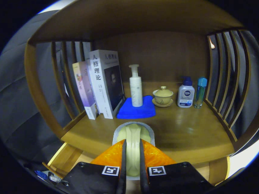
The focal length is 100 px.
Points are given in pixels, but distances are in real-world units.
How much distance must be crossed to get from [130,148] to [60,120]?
0.854 meters

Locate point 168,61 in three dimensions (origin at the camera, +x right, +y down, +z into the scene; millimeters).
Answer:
(163, -174, 367)

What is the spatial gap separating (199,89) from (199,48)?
0.705 feet

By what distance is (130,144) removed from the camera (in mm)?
116

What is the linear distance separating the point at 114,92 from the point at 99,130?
16.9 centimetres

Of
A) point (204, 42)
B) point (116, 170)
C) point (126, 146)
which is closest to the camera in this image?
point (116, 170)

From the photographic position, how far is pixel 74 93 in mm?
341

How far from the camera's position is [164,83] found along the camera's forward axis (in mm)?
416

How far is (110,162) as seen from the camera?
7.5 cm

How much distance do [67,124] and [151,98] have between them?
1.219 ft

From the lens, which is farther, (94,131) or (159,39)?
(159,39)

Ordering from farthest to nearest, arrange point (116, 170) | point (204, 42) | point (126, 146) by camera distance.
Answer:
1. point (204, 42)
2. point (126, 146)
3. point (116, 170)

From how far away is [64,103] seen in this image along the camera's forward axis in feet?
0.958

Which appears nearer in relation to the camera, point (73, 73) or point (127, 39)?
point (73, 73)

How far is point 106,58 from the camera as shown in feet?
0.995

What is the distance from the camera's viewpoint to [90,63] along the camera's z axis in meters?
0.277

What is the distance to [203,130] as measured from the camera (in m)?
0.217

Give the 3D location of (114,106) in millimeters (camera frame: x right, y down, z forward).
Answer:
(-57, 38, 371)

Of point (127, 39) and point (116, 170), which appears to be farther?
point (127, 39)

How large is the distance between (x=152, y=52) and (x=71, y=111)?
0.422 meters

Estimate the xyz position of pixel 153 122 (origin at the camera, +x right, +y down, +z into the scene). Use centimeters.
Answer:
(7.8, 9.6, 30.1)

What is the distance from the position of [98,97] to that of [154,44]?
33.2 centimetres

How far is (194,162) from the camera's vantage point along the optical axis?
5.20 inches
